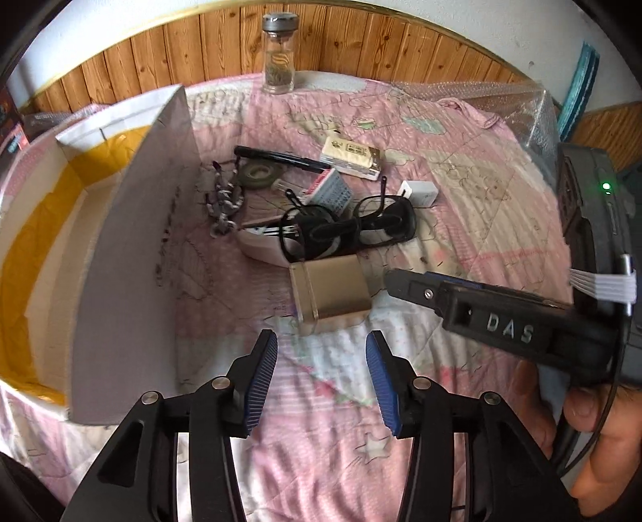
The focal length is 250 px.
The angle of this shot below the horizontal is 59 deg.
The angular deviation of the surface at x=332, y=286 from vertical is 86 deg.
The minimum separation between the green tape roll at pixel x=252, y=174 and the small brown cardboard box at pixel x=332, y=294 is 13.5 centimeters.
